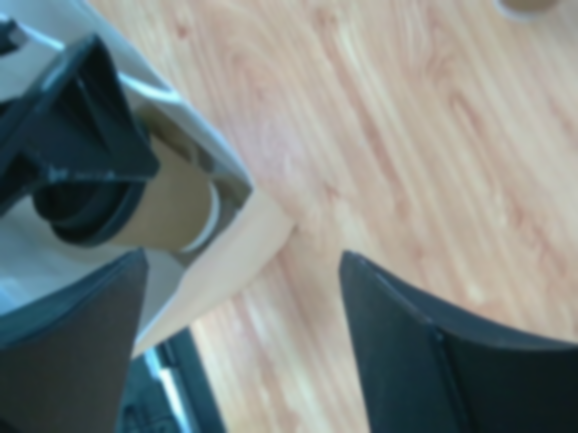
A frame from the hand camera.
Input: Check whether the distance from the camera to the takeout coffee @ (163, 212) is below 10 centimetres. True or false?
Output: False.
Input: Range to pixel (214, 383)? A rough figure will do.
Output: 44 centimetres.
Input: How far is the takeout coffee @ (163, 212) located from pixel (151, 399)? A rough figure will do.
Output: 30 centimetres.
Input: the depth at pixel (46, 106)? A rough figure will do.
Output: 13 centimetres.
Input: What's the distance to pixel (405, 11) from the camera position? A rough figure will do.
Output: 45 centimetres.
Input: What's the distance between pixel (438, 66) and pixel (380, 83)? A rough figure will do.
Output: 6 centimetres.
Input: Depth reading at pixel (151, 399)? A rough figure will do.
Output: 44 centimetres.
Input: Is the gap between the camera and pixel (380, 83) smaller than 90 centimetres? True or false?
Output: True.
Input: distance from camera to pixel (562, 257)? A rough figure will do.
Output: 43 centimetres.
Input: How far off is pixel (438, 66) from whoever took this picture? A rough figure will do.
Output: 45 centimetres.
